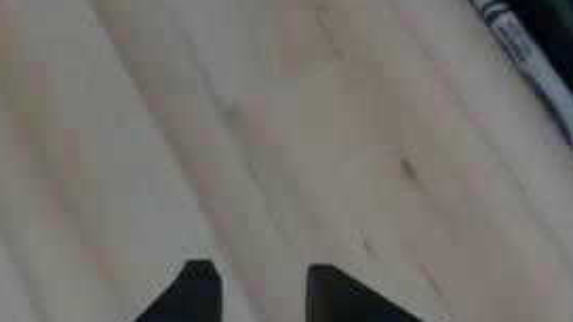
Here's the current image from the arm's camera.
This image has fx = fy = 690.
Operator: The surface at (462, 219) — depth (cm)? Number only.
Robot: 21.9
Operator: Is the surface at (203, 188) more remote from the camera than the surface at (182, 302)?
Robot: Yes.
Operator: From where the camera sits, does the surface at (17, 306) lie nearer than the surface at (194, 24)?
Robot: Yes.
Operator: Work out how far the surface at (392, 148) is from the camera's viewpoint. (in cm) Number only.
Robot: 22.4
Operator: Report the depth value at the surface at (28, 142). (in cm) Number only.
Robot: 20.2
